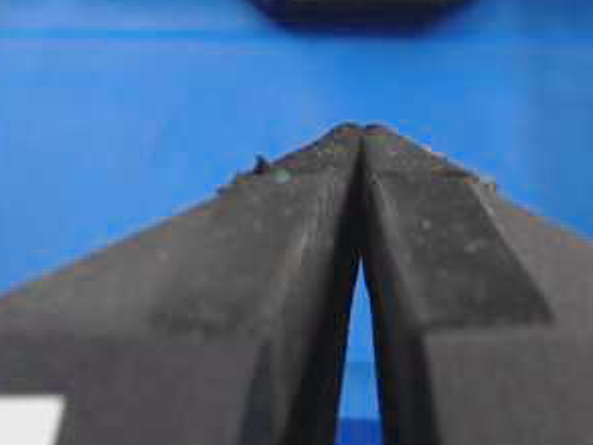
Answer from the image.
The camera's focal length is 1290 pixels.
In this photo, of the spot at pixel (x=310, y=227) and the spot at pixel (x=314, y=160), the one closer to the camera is the spot at pixel (x=310, y=227).
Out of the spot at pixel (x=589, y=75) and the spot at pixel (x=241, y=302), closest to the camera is the spot at pixel (x=241, y=302).
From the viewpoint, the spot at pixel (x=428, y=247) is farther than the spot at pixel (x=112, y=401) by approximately 2.4 cm.
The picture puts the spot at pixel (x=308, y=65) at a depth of 70.9 cm.
